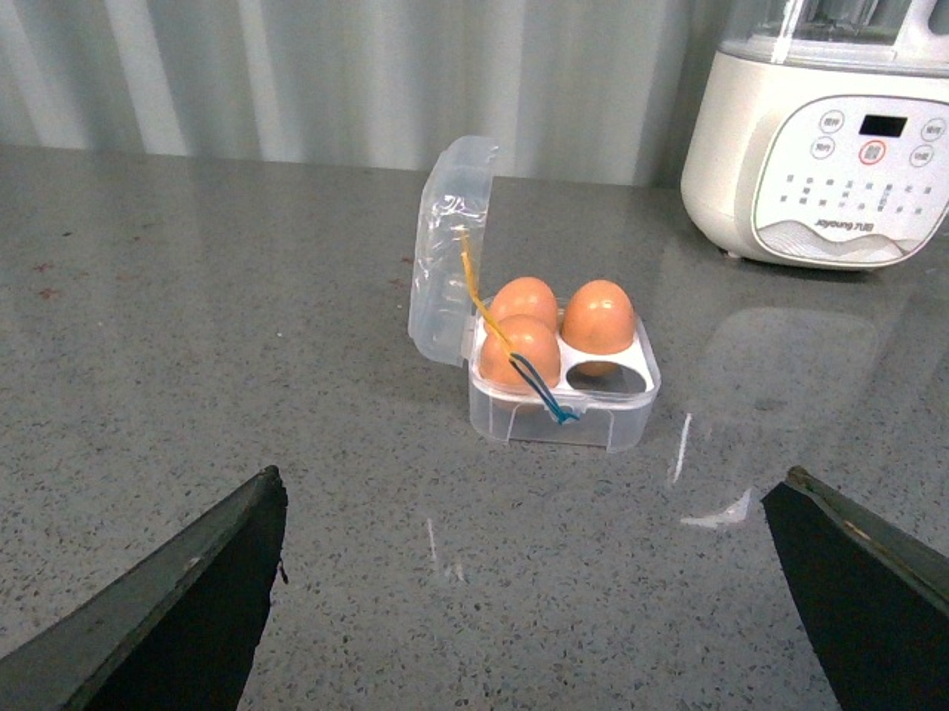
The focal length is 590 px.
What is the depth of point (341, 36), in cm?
68.1
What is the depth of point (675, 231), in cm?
60.6
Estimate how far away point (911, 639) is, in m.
0.073
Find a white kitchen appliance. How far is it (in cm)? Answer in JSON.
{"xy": [819, 159], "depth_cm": 45.5}
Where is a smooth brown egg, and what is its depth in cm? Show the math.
Location: (528, 296)
Endpoints: (495, 295), (556, 306)
Span in the image = sqrt((556 - 495)^2 + (306 - 295)^2) = 62 px
Physical span ≈ 3.5 cm
Depth = focal length * physical span / span in the image = 590 * 3.5 / 62 = 33.3 cm
